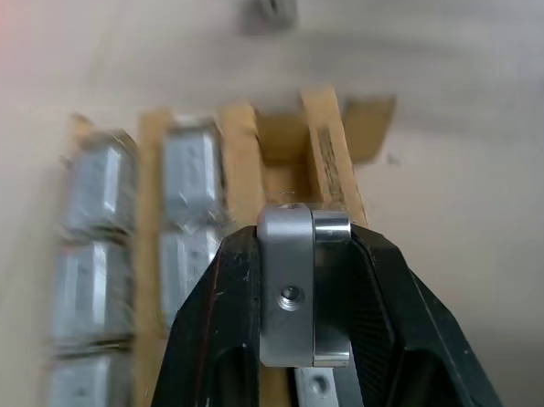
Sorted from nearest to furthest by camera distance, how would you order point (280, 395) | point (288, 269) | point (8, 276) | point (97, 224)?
point (288, 269)
point (280, 395)
point (97, 224)
point (8, 276)

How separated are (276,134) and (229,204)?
4.9 cm

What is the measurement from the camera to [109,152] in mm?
169

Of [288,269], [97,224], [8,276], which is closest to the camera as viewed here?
[288,269]

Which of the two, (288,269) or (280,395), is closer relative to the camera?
(288,269)

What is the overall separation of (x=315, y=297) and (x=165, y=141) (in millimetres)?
116

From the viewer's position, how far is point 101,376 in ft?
0.42

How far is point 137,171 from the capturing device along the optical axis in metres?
0.18

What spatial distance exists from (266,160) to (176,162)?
2.12 inches

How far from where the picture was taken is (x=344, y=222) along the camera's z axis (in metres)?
0.09

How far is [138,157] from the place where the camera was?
0.591 feet

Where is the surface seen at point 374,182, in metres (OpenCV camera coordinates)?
(0.058, -0.012, 0.205)

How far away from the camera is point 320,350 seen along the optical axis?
89 mm

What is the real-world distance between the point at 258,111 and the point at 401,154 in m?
0.09

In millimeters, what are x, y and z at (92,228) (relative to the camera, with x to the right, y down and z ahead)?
(-78, 11, 154)

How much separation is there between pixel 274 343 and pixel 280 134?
0.402 feet

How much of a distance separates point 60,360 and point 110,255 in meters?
0.04

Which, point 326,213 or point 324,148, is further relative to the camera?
point 324,148

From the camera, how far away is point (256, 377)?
6.1 cm

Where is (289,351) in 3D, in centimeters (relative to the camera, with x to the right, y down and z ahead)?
(0.4, 3.7, 8.8)

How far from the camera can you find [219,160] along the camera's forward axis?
16.9 cm

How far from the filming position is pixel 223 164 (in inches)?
6.71

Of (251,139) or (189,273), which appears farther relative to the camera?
(251,139)
